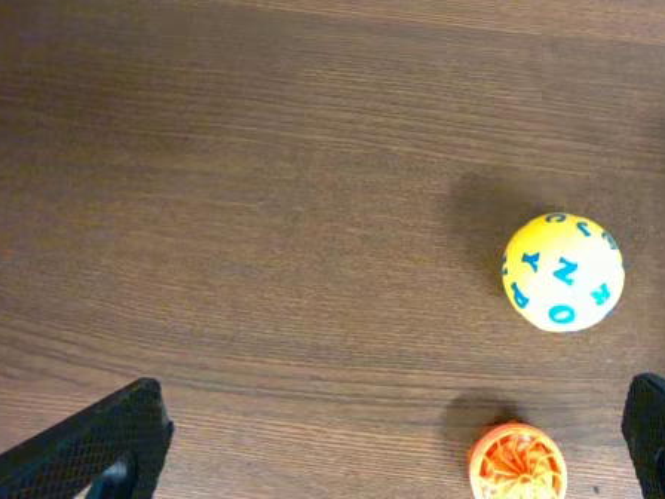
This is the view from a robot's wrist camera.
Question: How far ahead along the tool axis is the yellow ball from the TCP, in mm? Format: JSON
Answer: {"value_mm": 142}

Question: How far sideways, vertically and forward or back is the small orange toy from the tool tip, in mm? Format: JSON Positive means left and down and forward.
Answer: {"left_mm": -62, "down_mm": 152, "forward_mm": 107}

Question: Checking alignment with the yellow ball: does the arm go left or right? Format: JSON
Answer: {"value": "right"}

